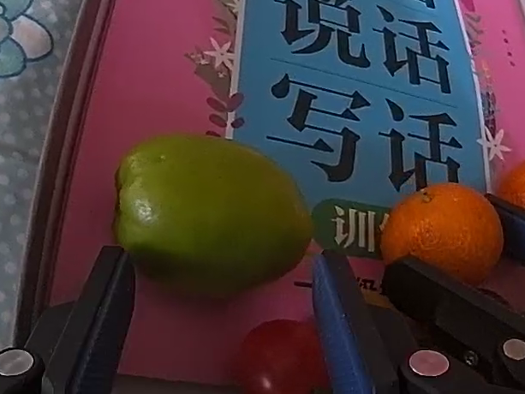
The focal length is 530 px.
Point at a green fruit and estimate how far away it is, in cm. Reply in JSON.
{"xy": [210, 212], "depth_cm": 12.4}
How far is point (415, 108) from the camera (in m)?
0.206
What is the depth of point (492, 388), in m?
0.073
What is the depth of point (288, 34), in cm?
20.2
